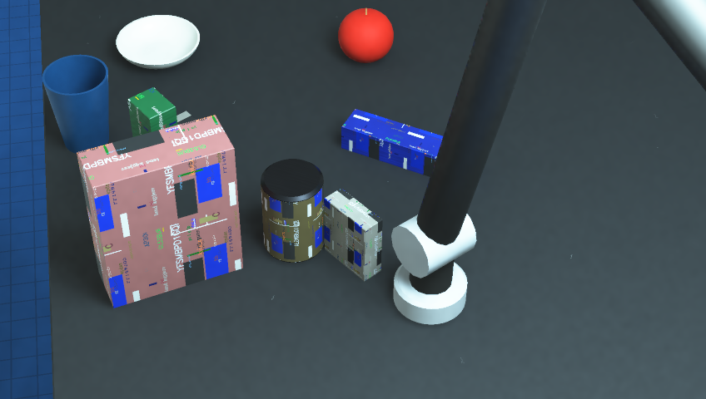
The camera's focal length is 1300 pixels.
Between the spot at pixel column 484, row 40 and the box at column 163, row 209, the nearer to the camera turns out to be the spot at pixel column 484, row 40.
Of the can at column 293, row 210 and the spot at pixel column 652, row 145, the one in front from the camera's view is the can at column 293, row 210.
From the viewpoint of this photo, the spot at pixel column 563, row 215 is 1.64 meters away.
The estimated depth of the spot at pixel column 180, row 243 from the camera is 1.50 meters.
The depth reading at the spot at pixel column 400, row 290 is 1.50 meters.
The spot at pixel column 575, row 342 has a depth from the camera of 1.49 meters.
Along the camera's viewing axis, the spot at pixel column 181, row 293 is 1.54 meters out.
